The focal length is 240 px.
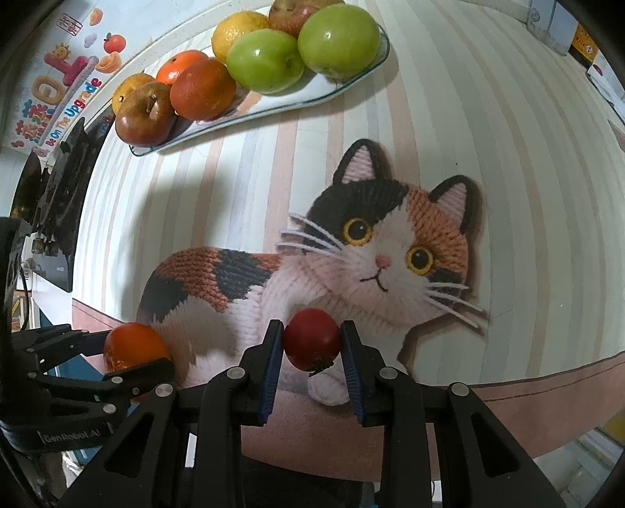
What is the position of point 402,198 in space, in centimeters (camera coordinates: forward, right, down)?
(13.0, 5.3, -3.9)

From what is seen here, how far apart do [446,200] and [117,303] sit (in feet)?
0.99

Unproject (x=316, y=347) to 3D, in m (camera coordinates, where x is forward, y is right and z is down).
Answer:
(0.103, 0.003, 0.036)

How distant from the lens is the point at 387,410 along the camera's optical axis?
6.1cm

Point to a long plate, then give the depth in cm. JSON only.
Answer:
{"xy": [343, 88], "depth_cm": 11.7}

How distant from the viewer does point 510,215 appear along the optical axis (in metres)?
0.11

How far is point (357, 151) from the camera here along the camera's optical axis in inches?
5.53

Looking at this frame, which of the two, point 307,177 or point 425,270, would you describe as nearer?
point 425,270

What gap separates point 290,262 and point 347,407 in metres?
0.09

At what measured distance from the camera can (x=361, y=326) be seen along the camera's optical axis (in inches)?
5.05

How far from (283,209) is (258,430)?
151mm

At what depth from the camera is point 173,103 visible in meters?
0.14

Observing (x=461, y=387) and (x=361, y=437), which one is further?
(x=361, y=437)

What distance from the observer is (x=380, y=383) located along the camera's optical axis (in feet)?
0.23

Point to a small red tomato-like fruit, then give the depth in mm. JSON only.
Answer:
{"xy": [311, 338], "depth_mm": 104}

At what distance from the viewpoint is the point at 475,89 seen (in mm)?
120

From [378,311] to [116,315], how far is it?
0.830ft

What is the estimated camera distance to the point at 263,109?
153 millimetres

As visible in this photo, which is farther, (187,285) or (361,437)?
(187,285)
